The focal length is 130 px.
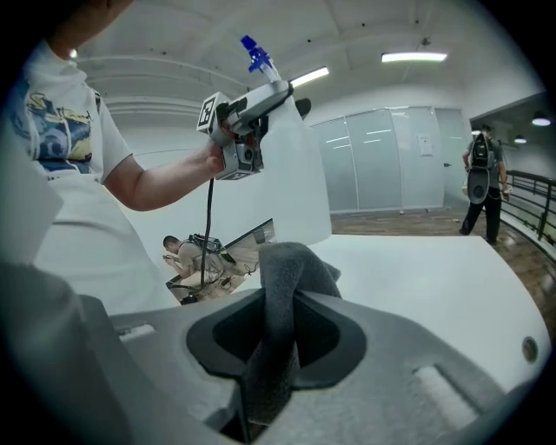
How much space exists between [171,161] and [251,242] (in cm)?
218.6

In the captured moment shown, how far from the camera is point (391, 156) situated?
7.388 feet

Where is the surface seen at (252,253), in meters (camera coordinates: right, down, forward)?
(-0.493, 0.539, 2.271)

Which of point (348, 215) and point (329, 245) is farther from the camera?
point (348, 215)

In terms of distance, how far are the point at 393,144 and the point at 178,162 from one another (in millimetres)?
3715

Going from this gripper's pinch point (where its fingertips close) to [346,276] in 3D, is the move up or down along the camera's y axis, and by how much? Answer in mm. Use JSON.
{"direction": "down", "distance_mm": 106}

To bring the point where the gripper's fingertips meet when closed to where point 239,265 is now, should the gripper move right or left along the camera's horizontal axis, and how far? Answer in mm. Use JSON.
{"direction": "left", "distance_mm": 629}

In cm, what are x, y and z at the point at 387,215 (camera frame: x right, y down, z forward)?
(243.4, -16.1, 247.8)

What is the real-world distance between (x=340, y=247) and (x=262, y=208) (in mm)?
3227

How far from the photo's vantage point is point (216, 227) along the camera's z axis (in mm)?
2569

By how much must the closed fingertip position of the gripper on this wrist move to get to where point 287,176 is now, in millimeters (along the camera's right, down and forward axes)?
(16, -107, 43)

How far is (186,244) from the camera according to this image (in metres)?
1.504

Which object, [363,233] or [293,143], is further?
[363,233]

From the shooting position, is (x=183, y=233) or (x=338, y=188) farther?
(x=338, y=188)

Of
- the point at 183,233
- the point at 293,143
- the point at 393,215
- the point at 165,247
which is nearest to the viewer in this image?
the point at 293,143

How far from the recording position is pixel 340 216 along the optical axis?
3156 millimetres

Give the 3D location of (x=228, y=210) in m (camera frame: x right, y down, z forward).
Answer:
(-1.149, -0.272, 2.776)

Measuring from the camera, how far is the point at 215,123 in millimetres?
161

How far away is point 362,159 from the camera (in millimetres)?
2606

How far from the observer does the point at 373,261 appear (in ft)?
1.209

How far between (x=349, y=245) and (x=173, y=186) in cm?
58.8

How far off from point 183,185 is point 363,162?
3.493m

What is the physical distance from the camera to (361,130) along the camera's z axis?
2.361 metres

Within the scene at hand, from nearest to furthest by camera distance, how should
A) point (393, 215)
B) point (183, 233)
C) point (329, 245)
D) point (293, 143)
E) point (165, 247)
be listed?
1. point (293, 143)
2. point (329, 245)
3. point (165, 247)
4. point (183, 233)
5. point (393, 215)

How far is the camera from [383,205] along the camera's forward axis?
272.8 cm

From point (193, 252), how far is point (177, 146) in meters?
1.901

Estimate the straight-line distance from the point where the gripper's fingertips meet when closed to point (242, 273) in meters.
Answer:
1.821
